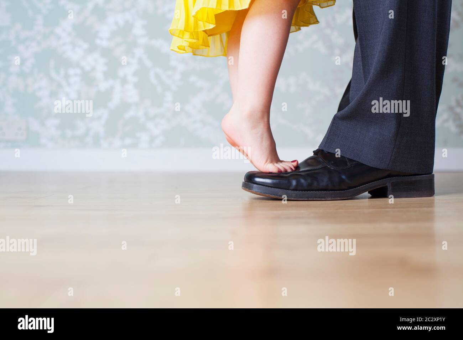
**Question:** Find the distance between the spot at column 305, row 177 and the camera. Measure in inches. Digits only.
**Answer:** 41.3

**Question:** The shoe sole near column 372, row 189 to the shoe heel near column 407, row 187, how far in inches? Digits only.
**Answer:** 2.4

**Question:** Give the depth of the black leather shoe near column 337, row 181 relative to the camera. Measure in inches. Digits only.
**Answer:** 41.1

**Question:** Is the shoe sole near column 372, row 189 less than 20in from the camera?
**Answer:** no

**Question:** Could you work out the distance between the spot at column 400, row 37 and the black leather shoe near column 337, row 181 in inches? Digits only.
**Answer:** 9.7

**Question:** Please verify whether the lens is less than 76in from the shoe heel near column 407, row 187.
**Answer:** yes

